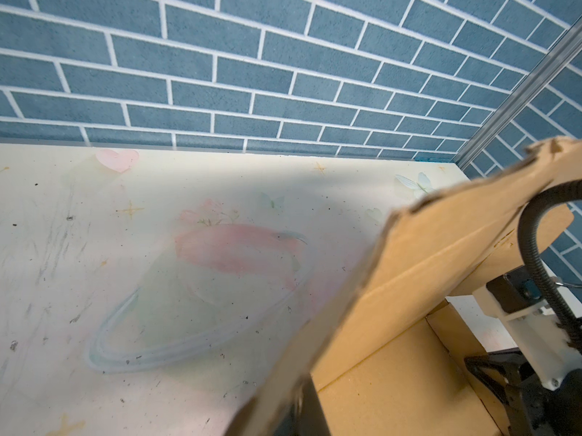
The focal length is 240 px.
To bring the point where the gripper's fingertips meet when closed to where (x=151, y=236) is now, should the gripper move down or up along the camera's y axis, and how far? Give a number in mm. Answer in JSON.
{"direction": "up", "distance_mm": 35}

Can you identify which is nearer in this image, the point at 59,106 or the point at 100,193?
the point at 100,193

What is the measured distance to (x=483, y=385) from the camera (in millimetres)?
276

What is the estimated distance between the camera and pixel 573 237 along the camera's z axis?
21.45 inches

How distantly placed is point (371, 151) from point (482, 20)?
0.275 metres

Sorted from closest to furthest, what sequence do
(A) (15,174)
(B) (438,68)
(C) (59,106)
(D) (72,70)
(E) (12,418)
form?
(E) (12,418), (A) (15,174), (D) (72,70), (C) (59,106), (B) (438,68)

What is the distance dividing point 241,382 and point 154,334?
0.327 feet

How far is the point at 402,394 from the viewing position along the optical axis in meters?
0.263

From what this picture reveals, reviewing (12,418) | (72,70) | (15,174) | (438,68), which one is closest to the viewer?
(12,418)

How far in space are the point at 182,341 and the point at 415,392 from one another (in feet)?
0.880

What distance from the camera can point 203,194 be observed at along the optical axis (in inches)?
14.65

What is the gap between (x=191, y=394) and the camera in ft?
0.720

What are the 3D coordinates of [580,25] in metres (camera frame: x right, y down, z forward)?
(0.589, -0.363, 0.532)

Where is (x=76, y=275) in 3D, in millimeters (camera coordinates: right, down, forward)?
(-227, 57, 257)

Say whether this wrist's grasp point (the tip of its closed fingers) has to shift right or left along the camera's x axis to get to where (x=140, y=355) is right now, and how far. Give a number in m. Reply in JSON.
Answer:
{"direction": "left", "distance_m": 0.145}

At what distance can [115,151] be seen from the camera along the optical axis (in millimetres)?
376

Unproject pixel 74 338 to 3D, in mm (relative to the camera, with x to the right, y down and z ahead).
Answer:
(-203, 106, 223)

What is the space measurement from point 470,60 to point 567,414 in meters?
0.566

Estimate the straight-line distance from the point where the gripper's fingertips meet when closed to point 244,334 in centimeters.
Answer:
19.5

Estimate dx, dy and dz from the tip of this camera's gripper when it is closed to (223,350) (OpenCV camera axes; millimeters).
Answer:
(-71, 73, 160)

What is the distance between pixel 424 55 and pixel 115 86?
0.514 metres

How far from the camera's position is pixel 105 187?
1.091ft

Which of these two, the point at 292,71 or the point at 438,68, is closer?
the point at 292,71

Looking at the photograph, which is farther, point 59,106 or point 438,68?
point 438,68

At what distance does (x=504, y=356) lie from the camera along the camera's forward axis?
250 mm

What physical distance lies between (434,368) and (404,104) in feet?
1.568

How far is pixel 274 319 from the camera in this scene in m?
0.286
